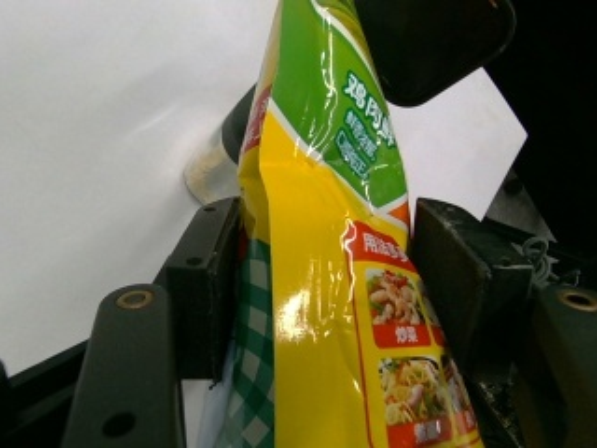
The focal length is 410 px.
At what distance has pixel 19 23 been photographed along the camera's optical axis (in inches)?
8.67

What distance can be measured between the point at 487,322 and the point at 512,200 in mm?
1608

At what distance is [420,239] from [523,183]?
1541 millimetres

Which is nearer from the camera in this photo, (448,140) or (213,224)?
(213,224)

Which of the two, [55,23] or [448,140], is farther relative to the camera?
[448,140]

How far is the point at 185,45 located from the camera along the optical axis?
0.895 ft

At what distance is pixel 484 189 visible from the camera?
1.377 ft

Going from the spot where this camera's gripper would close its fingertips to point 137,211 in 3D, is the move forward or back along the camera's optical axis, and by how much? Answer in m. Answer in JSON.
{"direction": "forward", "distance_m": 0.121}

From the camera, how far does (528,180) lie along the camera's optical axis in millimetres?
1394

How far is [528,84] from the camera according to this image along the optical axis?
3.809 ft

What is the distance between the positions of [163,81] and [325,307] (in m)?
0.233

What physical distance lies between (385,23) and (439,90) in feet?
0.147

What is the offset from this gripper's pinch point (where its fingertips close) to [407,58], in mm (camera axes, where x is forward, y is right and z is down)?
(99, 50, -87)

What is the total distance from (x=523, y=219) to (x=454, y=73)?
4.936 feet

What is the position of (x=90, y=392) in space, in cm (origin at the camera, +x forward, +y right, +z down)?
(5.2, -2.7, 2.2)

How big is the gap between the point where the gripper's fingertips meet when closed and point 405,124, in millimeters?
294

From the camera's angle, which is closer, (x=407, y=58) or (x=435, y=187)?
(x=407, y=58)

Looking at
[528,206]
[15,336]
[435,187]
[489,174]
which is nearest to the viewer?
[15,336]

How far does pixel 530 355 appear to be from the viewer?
7.4cm

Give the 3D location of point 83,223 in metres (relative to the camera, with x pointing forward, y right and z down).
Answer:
(0.216, -0.117, 0.000)

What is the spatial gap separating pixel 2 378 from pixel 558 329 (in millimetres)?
85

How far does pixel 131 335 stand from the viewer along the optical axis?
0.204ft

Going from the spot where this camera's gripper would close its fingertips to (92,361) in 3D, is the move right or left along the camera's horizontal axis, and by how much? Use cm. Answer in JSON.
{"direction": "left", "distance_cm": 3.6}

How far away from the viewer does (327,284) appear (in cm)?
7.6

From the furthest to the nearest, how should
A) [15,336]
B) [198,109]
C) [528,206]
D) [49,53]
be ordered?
1. [528,206]
2. [198,109]
3. [49,53]
4. [15,336]

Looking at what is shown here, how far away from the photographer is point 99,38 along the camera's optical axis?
24.3 centimetres

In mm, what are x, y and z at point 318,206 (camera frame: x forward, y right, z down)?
(83, 4, -4)
